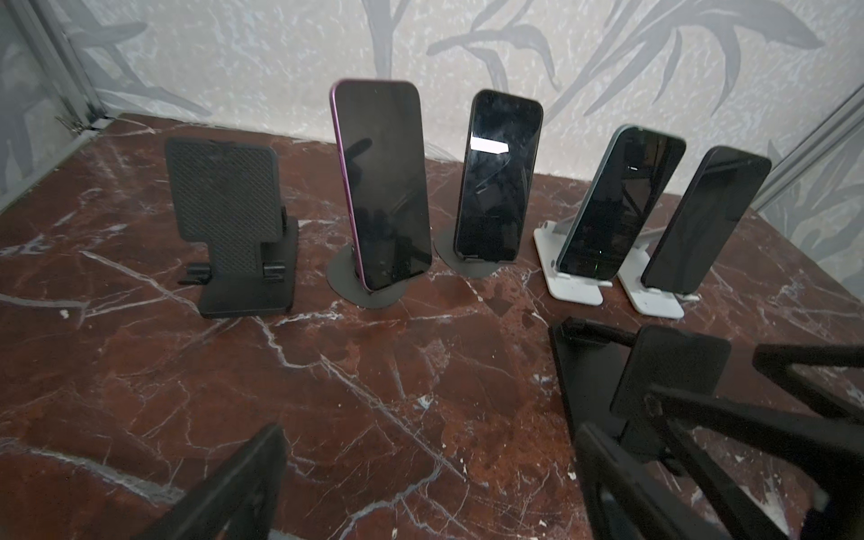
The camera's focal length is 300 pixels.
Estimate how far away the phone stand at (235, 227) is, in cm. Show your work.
Actual size: about 12.6 cm
Opposite edges: (226, 142), (245, 315)
Size in pixels = sqrt((245 - 226)^2 + (315 - 142)^2) = 174 px
Distance from the camera = focal length * actual size / size in pixels = 300 * 12.6 / 174 = 21.7 cm
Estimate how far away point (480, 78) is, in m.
0.453
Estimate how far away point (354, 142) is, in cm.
21.4
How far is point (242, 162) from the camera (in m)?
0.215
